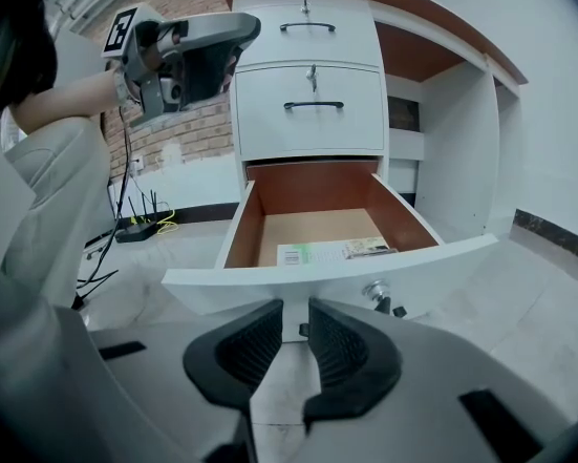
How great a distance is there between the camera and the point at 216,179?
797 mm

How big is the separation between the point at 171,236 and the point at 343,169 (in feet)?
2.704

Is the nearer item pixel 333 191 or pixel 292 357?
pixel 292 357

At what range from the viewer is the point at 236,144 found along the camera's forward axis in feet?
0.939

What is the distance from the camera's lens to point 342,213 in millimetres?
368

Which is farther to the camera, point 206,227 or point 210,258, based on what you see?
point 206,227

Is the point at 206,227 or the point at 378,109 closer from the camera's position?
the point at 378,109

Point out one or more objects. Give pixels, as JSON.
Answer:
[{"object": "handle", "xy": [302, 329]}, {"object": "key", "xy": [376, 294]}]

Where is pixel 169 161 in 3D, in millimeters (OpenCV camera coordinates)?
(-728, -413, 782)

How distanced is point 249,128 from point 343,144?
0.192 meters

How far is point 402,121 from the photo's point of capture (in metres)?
0.649

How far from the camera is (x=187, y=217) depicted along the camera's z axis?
867 mm

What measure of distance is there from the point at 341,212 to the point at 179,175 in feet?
2.972

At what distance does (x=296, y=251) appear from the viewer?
0.287 meters

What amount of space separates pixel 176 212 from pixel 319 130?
94.5 centimetres

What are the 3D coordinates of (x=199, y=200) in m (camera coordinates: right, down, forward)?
(-0.511, -0.175, 0.834)

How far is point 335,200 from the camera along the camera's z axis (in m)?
0.365

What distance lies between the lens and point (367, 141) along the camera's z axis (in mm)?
276
